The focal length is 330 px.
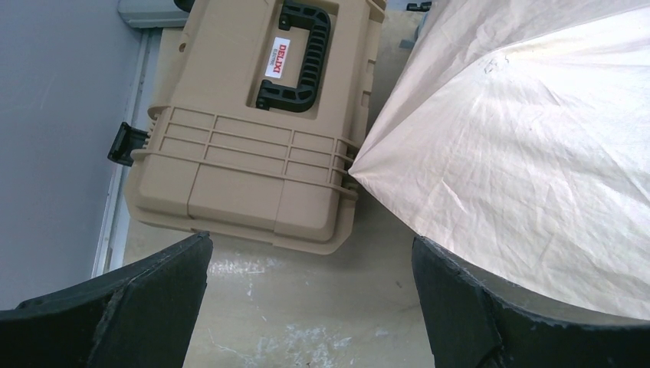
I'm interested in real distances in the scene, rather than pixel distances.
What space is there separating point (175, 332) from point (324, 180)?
245mm

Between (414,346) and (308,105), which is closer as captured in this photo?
(308,105)

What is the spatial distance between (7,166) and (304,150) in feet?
1.17

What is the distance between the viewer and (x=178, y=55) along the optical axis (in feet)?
1.30

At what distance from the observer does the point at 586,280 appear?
0.544ft

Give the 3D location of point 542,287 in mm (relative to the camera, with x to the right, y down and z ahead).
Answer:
(115, 55, 177)

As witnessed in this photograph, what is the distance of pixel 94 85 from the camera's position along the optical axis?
0.52 metres

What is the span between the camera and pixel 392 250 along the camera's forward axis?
547 millimetres

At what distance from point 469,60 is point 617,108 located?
3.72 inches

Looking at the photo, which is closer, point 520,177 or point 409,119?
point 520,177

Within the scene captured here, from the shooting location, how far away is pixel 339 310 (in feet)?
1.68

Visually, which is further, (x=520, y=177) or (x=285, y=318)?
(x=285, y=318)

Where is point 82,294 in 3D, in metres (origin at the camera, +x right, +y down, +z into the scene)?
(-0.060, 0.026, 0.078)

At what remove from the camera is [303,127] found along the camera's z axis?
35.8 cm

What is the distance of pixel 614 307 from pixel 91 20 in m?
0.71

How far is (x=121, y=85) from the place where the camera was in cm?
59.0

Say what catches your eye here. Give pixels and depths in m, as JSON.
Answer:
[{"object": "red-and-white label", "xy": [280, 56], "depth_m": 0.397}, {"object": "case", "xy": [246, 168], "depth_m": 0.337}]

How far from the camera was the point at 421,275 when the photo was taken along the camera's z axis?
0.13m
